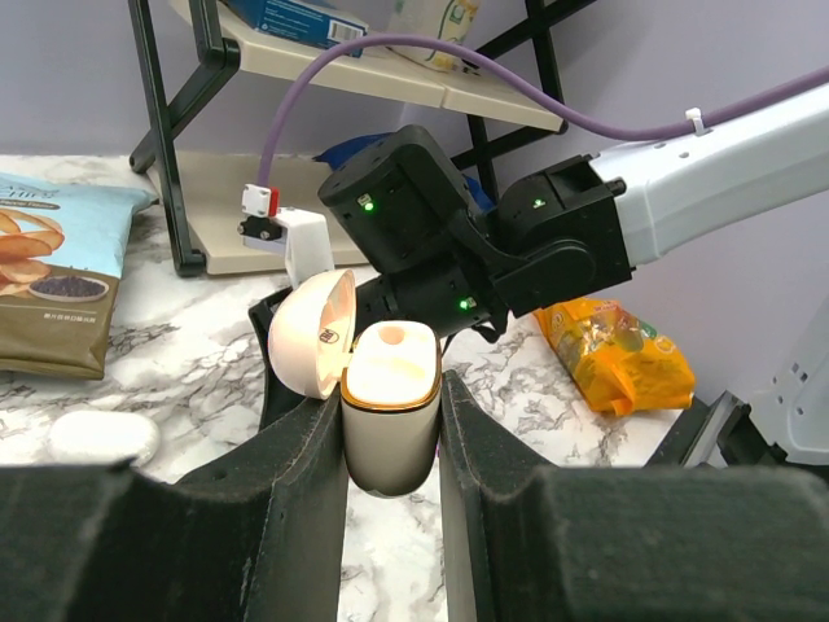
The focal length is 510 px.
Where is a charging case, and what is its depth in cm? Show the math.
Pixel: (386, 369)
Opposite edges: (303, 283), (433, 460)
Apparent span = sqrt((433 - 303)^2 + (460 - 283)^2) = 220 px
True span: about 5.1 cm
Distance from the camera = focal length * true span / apparent span = 510 * 5.1 / 220 = 11.8 cm
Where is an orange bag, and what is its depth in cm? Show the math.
Pixel: (626, 368)
Opposite edges: (577, 382), (656, 330)
Apparent span = sqrt((656 - 577)^2 + (382 - 330)^2) = 95 px
True span: about 11.9 cm
Distance from the camera = focal length * true span / apparent span = 510 * 11.9 / 95 = 63.9 cm
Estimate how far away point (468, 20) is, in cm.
64.6
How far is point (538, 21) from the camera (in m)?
0.723
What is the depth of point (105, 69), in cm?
59.3
